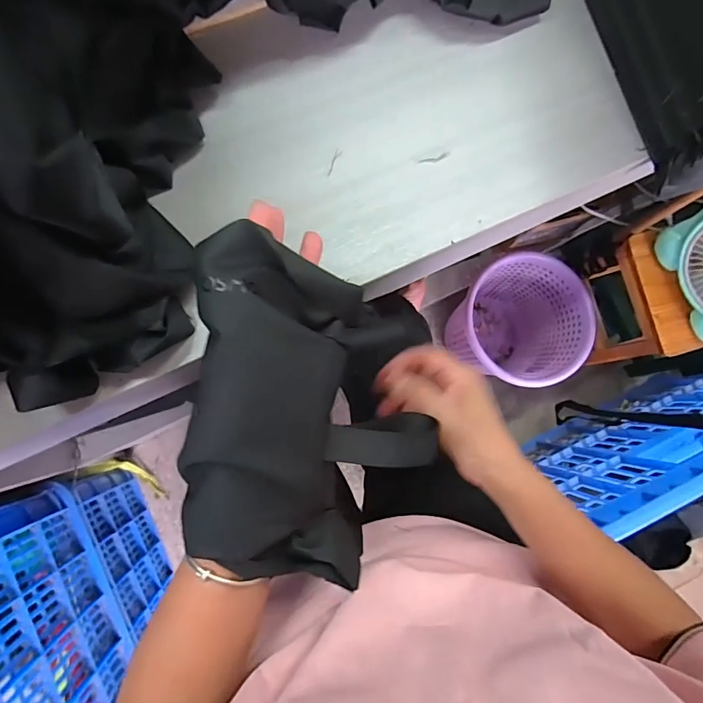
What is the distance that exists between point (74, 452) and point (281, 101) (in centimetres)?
72.8

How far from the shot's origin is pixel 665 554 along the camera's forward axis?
979mm

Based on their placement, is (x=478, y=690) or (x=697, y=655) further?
(x=697, y=655)

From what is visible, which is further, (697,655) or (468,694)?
(697,655)

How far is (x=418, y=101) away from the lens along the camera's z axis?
0.439m

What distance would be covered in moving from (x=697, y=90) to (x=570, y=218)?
1.515 feet

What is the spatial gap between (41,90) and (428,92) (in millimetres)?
342

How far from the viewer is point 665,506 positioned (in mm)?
561

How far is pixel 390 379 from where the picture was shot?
403 mm

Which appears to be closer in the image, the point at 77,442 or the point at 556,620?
the point at 556,620

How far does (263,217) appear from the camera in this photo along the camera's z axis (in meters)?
0.279

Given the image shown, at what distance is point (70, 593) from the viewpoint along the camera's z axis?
68.3 cm

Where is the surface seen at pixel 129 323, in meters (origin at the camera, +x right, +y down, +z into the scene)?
(-0.175, -0.022, 0.349)

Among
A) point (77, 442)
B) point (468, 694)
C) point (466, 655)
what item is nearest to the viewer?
point (468, 694)

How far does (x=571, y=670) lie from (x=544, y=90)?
495 mm

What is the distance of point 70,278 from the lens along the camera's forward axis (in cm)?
32.3

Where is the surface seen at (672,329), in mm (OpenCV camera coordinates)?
(558, -38, 770)

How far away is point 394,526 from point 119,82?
458 millimetres

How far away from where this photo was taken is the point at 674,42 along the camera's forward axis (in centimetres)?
39.7

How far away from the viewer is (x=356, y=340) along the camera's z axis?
0.297 metres

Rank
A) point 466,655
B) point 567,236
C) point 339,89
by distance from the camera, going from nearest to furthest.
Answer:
point 466,655 → point 339,89 → point 567,236

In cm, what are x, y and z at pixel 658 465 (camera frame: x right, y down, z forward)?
(47.9, 17.9, 69.1)

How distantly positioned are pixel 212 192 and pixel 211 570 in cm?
31.1
